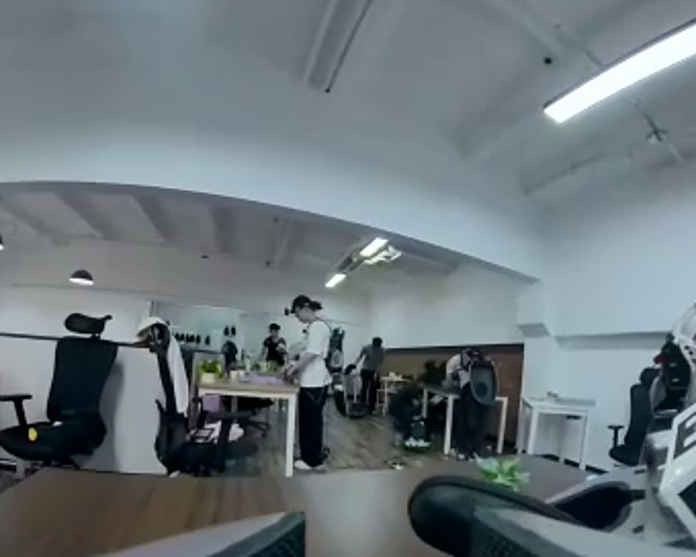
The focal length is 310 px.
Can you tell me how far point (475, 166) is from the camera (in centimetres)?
324.2

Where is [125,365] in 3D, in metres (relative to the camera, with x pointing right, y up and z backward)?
(-1.491, -0.493, -1.810)

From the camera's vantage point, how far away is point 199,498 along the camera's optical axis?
396mm

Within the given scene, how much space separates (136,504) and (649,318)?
11.481 feet

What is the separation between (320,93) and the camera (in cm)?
281.6

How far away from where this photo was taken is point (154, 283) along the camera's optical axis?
4863mm

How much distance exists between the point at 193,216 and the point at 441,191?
3852 millimetres

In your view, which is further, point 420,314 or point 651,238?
point 420,314

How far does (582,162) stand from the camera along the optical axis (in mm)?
2664

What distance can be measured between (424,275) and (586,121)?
11.650 feet

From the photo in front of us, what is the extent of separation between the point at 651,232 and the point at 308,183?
3.15 metres

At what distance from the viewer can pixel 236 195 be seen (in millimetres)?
2408

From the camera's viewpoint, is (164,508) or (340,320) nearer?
(164,508)

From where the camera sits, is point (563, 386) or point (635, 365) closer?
point (635, 365)

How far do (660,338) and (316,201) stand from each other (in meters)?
3.31

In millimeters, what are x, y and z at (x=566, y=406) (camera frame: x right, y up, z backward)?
(1898, -1030, -2125)

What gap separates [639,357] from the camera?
7.011 ft

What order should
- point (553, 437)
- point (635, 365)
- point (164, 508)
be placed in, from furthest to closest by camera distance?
1. point (553, 437)
2. point (635, 365)
3. point (164, 508)

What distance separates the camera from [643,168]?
7.663 ft

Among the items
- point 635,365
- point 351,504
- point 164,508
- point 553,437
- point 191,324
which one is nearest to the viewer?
point 164,508

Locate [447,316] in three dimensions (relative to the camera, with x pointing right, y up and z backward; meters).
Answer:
(1.687, -0.607, -5.096)

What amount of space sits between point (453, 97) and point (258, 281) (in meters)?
4.00

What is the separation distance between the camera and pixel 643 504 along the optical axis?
108mm
